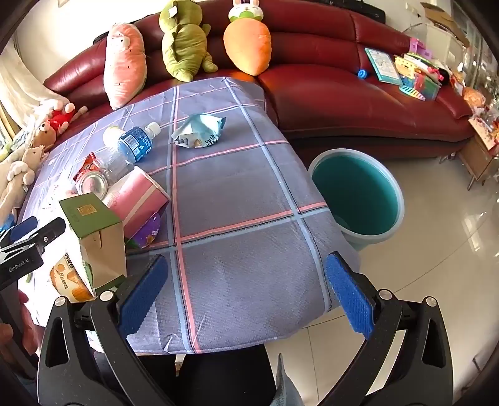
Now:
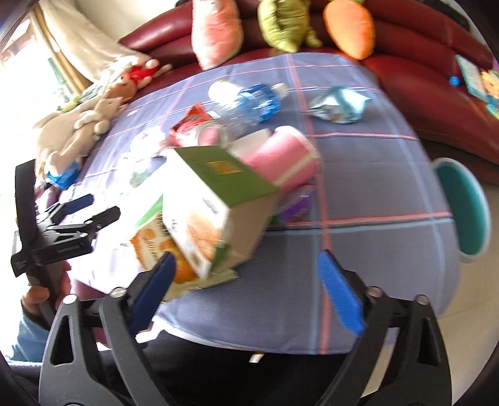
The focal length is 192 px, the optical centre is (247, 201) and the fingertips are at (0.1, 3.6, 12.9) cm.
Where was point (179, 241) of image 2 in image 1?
[77, 271]
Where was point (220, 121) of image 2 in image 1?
[102, 168]
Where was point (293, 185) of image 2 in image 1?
[147, 214]
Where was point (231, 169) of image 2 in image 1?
[90, 210]
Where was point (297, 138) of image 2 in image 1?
[144, 175]
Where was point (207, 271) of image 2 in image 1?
[92, 289]
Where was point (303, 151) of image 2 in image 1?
[148, 184]
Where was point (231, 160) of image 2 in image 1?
[96, 203]
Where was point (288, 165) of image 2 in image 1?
[137, 198]
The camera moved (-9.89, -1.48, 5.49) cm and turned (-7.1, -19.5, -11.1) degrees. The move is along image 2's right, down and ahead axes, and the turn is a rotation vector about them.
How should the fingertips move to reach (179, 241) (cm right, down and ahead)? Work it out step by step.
Match in image 1: (77, 271)
Lens distortion: too large to triangulate
Estimated depth ~ 18.8 cm
Right of the camera ~ -7.1 cm
Down from the camera ~ 4.2 cm
From the fingertips = (right, down, depth) - fingertips = (-7.1, 4.2, 18.8) - (0.1, 3.6, 12.9) = (-7.2, 0.6, 5.9) cm
Is that point where the fingertips would close? no
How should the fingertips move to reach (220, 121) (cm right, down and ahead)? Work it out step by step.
Match in image 1: (102, 168)
Lens distortion: too large to triangulate
Estimated depth ~ 26.4 cm
Right of the camera ~ -3.9 cm
Down from the camera ~ -11.7 cm
From the fingertips = (right, down, depth) - fingertips = (-3.9, -11.7, 26.4) - (0.1, 3.6, 12.9) = (-4.0, -15.3, 13.5) cm
Is that point where the fingertips would close? no
